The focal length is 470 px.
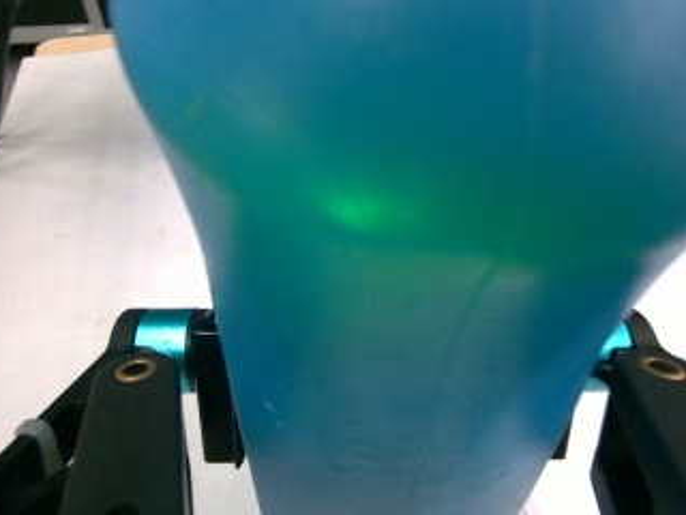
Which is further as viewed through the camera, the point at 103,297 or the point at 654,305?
the point at 654,305

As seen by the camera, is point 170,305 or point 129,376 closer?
point 129,376

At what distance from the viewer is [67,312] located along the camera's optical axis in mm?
263

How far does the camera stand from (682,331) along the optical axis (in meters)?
0.292

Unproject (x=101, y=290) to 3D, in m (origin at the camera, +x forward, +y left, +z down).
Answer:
(0.275, 0.146, 0.020)

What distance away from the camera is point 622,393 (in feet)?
0.235

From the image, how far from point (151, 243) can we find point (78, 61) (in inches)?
11.17

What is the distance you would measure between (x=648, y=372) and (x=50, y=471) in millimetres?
90

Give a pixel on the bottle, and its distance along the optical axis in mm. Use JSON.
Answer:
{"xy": [444, 237], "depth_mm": 47}

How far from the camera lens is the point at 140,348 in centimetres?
8.1

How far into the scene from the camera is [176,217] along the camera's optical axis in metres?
0.321

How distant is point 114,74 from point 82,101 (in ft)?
0.177

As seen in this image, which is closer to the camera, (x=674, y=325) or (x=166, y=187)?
(x=674, y=325)

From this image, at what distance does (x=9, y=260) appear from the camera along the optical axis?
284mm

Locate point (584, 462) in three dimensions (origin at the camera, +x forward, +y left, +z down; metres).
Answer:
(0.233, -0.117, 0.100)

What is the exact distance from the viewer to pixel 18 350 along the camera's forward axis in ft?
0.800

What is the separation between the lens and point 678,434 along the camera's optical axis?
0.200 feet

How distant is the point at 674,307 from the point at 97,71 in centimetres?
51.9
